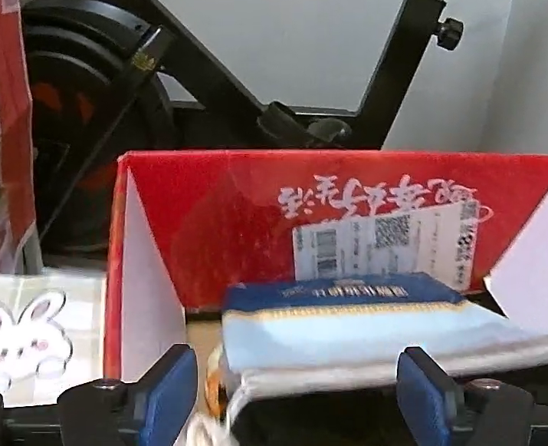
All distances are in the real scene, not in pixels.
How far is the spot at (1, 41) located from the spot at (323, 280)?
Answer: 65.5 centimeters
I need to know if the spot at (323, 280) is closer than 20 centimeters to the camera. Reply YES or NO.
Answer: NO
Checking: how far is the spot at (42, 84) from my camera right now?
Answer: 94.2 centimeters
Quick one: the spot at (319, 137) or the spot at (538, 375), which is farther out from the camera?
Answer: The spot at (319, 137)
